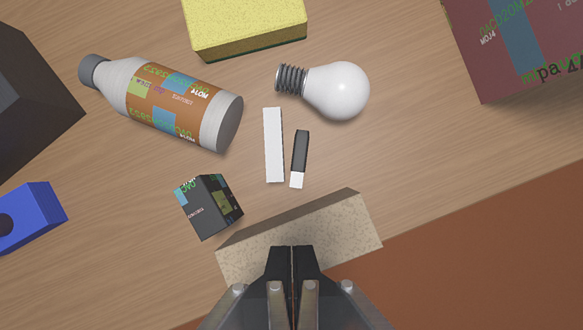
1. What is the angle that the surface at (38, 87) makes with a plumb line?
Around 0°
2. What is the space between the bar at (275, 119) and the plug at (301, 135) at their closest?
Around 0.005 metres
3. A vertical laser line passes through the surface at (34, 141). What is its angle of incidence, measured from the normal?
Around 90°
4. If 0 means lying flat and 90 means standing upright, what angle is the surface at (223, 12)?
Around 0°
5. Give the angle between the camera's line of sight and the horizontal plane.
Around 87°
